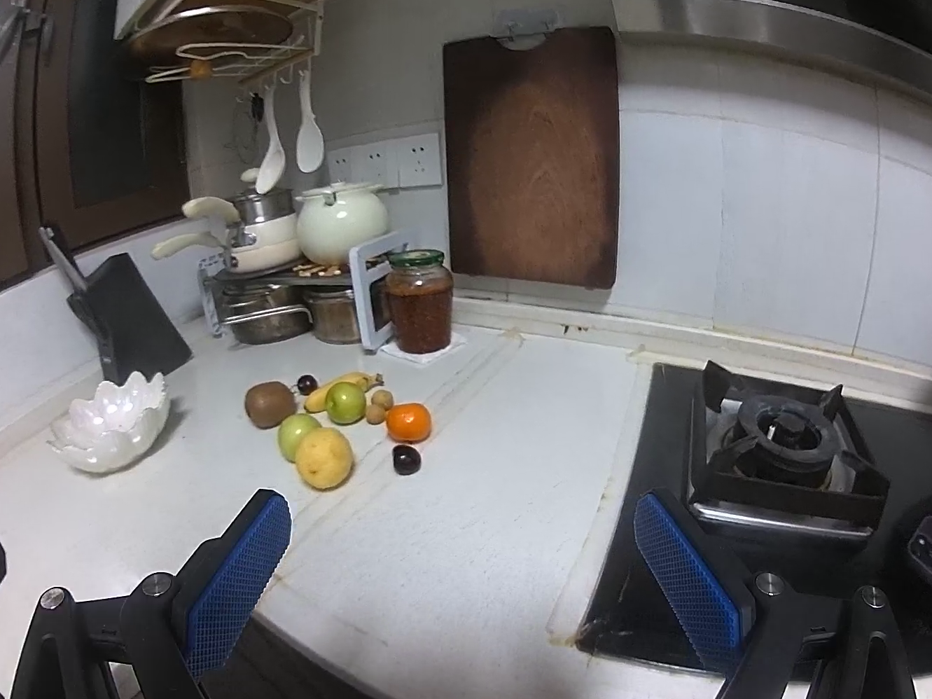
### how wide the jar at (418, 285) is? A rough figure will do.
9 centimetres.

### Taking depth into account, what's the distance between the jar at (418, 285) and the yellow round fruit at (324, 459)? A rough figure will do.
31 centimetres.

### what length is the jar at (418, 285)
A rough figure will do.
15 centimetres.

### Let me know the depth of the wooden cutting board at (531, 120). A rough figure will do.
54 centimetres.

